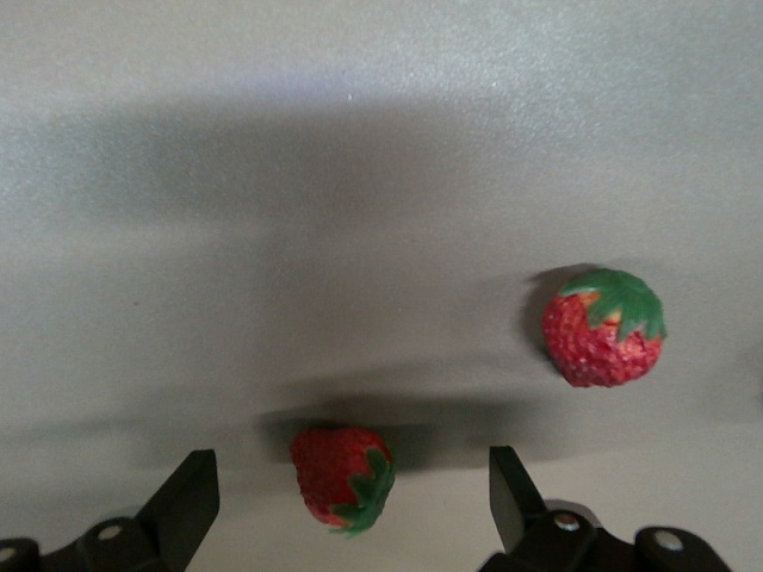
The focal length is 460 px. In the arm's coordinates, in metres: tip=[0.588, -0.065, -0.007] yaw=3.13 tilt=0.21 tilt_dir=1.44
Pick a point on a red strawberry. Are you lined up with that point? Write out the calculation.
Red strawberry: at (346, 467)
Going straight down, the gripper lands at: (354, 455)
Error right in the picture ≈ -0.001 m
Error up in the picture ≈ 0.008 m, after correcting for the viewing angle (in raw pixels, the point is below the landing spot)
Picture right, in the arm's axes = (cos(yaw), sin(yaw)) = (cos(3.13), sin(3.13)) = (-1.000, 0.012)
Picture up, in the arm's axes = (-sin(yaw), cos(yaw)) = (-0.012, -1.000)
Move = error right × picture right + error up × picture up = -0.001 × (-1.000, 0.012) + 0.008 × (-0.012, -1.000) = (0.001, -0.008) m
Target = tip + move = (0.588, -0.065) + (0.001, -0.008) = (0.589, -0.073) m
Distance to move = √(0.001² + (-0.008)²) = 0.008 m
Lined up (within 0.02 m)? 0.008 < 0.02, so yes
